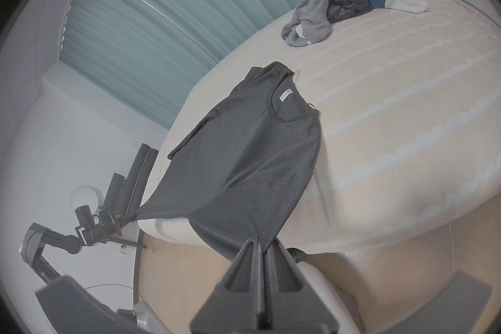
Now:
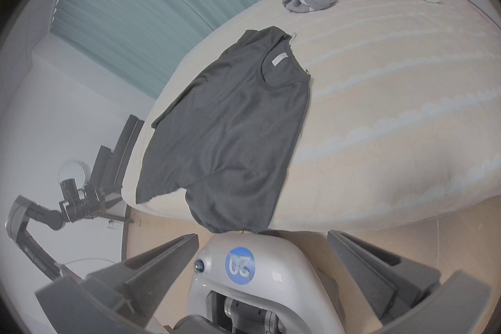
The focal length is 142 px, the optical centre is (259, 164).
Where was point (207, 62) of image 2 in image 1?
[217, 95]
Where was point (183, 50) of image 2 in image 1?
[191, 81]
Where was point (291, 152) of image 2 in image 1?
[305, 188]
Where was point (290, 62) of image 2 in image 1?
[296, 98]
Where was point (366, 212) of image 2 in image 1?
[373, 235]
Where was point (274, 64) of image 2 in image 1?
[282, 99]
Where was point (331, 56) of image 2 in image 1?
[333, 92]
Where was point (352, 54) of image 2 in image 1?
[352, 89]
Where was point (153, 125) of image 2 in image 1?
[169, 156]
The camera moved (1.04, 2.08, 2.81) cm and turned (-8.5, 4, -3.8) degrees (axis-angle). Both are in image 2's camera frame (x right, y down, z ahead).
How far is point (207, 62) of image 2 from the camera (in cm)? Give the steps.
In image 1: (217, 95)
Lens distortion: too large to triangulate
Depth: about 48.5 cm
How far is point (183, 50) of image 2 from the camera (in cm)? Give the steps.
In image 1: (191, 81)
Lens distortion: too large to triangulate
Depth: about 132.7 cm
